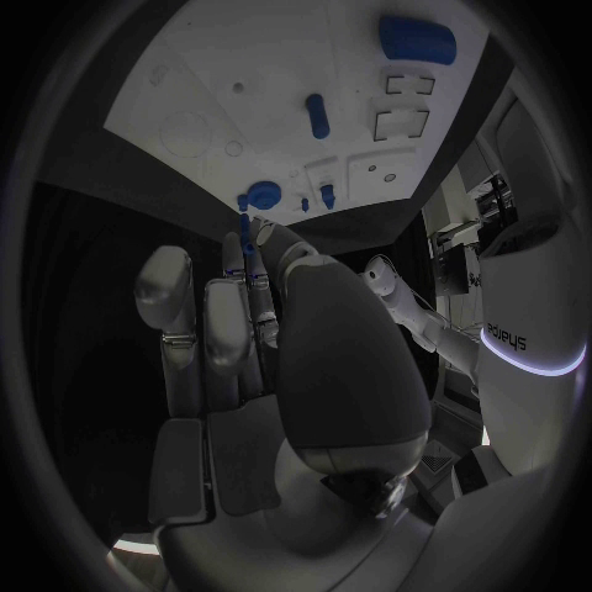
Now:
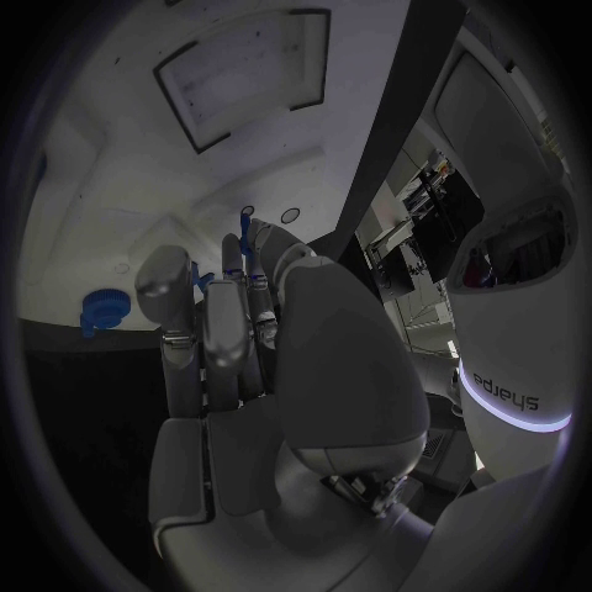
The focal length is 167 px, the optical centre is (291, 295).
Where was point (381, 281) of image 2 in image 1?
[439, 274]
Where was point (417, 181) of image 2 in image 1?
[489, 185]
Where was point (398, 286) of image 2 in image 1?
[454, 284]
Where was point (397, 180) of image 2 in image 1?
[472, 177]
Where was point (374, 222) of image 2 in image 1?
[443, 210]
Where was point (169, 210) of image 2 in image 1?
[339, 152]
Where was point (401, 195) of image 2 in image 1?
[473, 193]
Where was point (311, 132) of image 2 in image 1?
[410, 140]
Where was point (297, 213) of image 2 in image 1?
[393, 178]
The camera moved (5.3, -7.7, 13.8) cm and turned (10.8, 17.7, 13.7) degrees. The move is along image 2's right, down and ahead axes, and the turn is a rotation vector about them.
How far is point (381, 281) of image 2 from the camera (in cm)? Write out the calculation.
In image 1: (439, 274)
Lens distortion: too large to triangulate
Depth by eye ≈ 140.1 cm
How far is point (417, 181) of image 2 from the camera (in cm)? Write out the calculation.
In image 1: (489, 185)
Lens distortion: too large to triangulate
Depth by eye ≈ 74.3 cm
